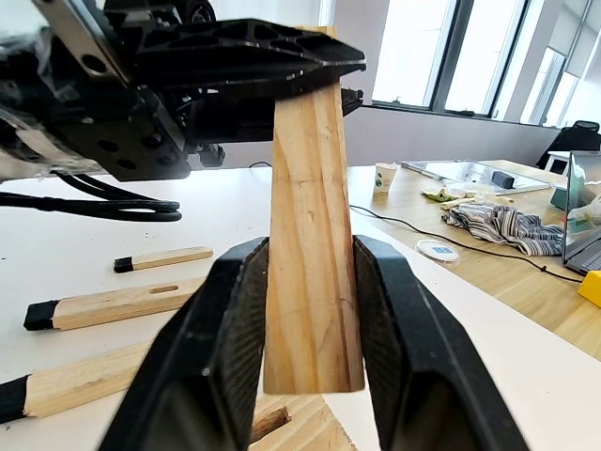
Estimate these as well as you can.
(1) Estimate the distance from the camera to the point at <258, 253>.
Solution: approximately 3.5 in
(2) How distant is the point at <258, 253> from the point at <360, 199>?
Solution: approximately 31.8 in
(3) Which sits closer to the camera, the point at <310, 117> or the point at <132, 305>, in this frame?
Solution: the point at <310, 117>
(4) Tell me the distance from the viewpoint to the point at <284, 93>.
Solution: approximately 4.7 in
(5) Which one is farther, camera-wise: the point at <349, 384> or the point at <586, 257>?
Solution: the point at <586, 257>
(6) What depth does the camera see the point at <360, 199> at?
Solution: approximately 34.3 in
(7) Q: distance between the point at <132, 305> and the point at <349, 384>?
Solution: approximately 13.0 in
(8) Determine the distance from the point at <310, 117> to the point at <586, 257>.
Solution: approximately 32.9 in
